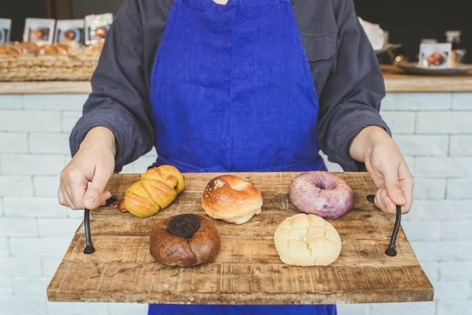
Can you tell how far the golden braided bread @ column 152, row 191 is from the camera?
A. 39.3 inches
B. 23.7 inches

A

Tell me the distance from the camera to the bread roll @ column 307, row 241.
A. 19.7 inches
B. 10.9 inches
C. 35.8 inches

C

Distance of the golden braided bread @ column 152, row 191 relative to the round glazed bun @ column 185, row 241?
A. 5.4 inches
B. 3.4 inches

A

What's the range from the camera to the purple glazed donut?
A. 11.4 inches
B. 21.2 inches
C. 39.2 inches

C

distance from camera to the wooden serving board?
A. 16.8 inches
B. 75.7 inches
C. 35.6 inches
D. 160.7 inches

C

Along the viewing direction, how far away is the round glazed bun @ column 185, row 241?
A. 50.9 inches
B. 35.1 inches
C. 24.2 inches
D. 16.7 inches

B

